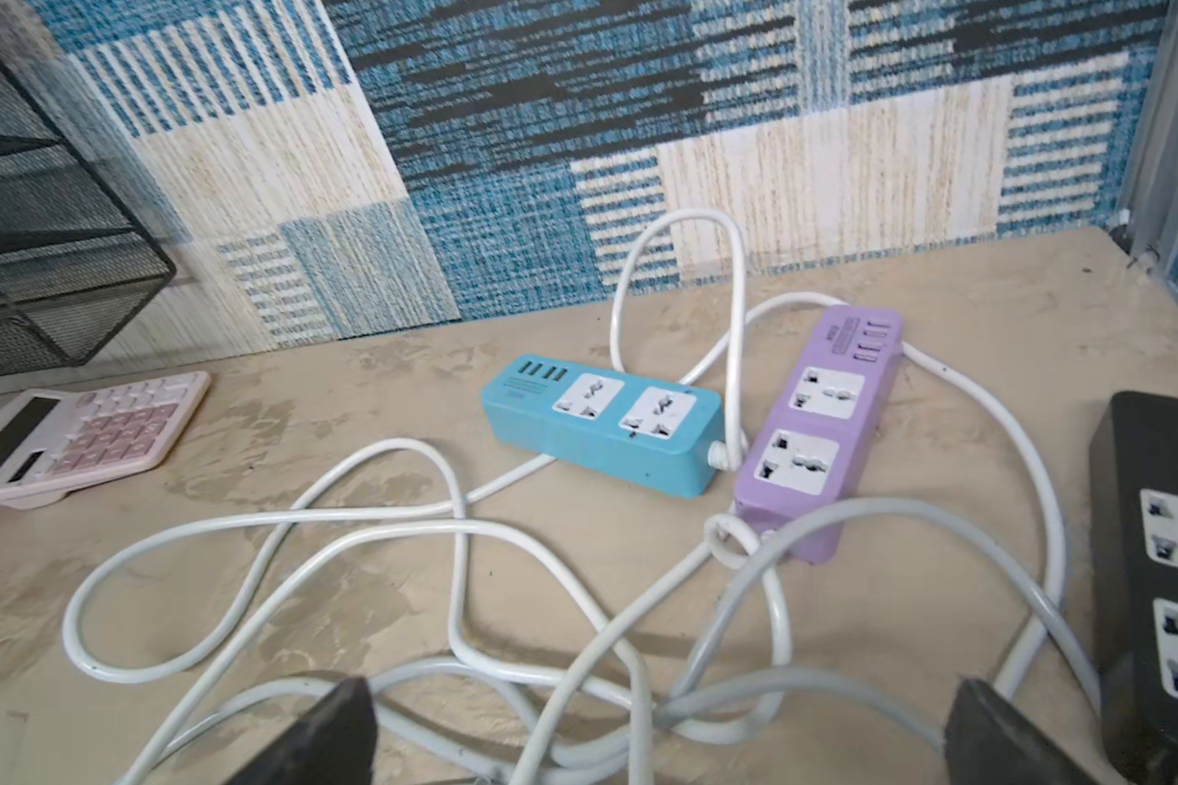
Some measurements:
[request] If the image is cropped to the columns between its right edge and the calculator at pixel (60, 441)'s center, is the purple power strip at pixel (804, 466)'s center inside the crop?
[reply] yes
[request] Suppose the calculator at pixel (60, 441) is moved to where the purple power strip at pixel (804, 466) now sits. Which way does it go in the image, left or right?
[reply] right
